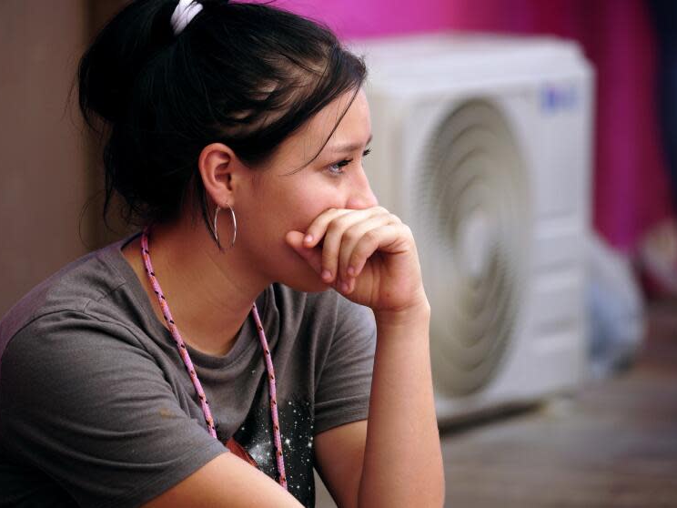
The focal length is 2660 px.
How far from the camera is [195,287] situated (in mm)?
3238

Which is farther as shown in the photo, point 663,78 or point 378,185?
point 663,78

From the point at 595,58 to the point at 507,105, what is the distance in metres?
3.89

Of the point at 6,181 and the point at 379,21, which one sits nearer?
the point at 6,181

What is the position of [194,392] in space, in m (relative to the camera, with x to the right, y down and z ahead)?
(-0.17, 0.17, 3.18)

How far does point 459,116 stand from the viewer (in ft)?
22.5

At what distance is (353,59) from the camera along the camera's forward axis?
321cm

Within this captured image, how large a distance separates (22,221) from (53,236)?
0.53 feet

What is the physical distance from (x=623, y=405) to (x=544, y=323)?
2.20ft

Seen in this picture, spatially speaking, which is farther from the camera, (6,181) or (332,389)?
(6,181)

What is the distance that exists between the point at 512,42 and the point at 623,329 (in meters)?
1.65

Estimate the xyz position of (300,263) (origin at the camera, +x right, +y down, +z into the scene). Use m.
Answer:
(-0.05, 0.01, 3.19)

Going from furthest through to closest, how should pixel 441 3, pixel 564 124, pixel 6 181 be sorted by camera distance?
pixel 441 3
pixel 564 124
pixel 6 181

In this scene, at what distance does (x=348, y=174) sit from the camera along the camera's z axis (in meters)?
3.18

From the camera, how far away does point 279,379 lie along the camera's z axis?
3414 millimetres

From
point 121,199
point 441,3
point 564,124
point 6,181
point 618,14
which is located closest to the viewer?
point 121,199

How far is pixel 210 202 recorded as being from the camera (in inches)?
126

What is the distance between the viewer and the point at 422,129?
21.7 feet

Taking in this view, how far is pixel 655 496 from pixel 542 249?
1195 millimetres

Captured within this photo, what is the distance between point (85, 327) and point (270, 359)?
1.62ft

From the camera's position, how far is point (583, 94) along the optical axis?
751 centimetres

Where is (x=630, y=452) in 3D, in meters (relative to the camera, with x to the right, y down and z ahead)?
(0.79, 0.53, 7.18)

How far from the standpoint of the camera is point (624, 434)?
7503 millimetres
